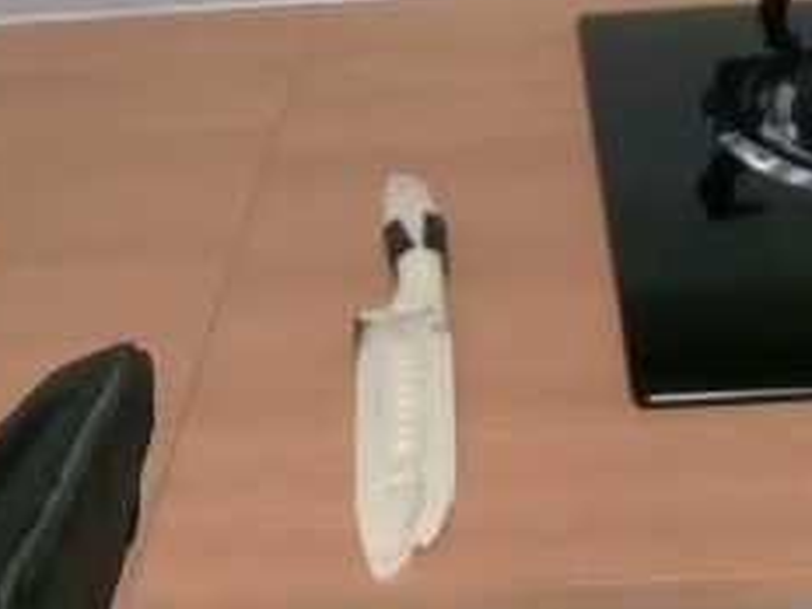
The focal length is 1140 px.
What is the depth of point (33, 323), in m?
0.510
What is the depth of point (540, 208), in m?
0.555
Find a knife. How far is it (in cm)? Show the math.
Pixel: (407, 404)
Edges: (355, 378), (453, 378)
Apparent size = 453 - 355 = 98 px
Physical size: about 3.9 cm
Distance = focal length * physical size / apparent size = 1140 * 3.9 / 98 = 45.4 cm
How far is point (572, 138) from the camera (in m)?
0.606
